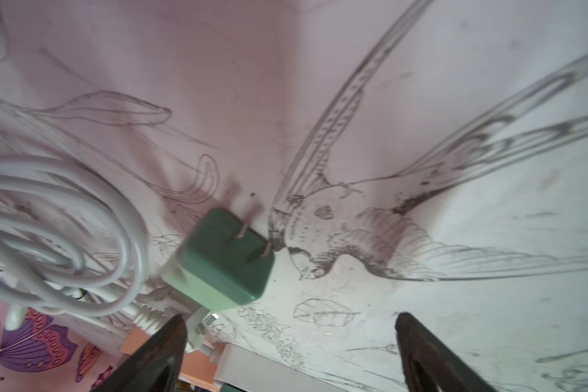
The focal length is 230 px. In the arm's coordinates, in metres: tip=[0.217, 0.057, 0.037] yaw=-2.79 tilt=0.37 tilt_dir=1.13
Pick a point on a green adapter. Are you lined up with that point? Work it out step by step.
Green adapter: at (221, 258)
Going straight down, the gripper lands at: (308, 260)
Error right in the picture ≈ -0.036 m
Error up in the picture ≈ 0.015 m
Picture right, in the arm's axes = (cos(yaw), sin(yaw)) = (cos(-2.79), sin(-2.79)) = (-0.939, -0.344)
Picture up, in the arm's axes = (-sin(yaw), cos(yaw)) = (0.344, -0.939)
Move = error right × picture right + error up × picture up = -0.036 × (-0.939, -0.344) + 0.015 × (0.344, -0.939) = (0.039, -0.002) m
New position = tip + move = (0.217, 0.057) + (0.039, -0.002) = (0.256, 0.055) m
Length of the move = √(0.039² + (-0.002)²) = 0.039 m
Lined up (within 0.02 m)? 0.039 ≥ 0.02, so no
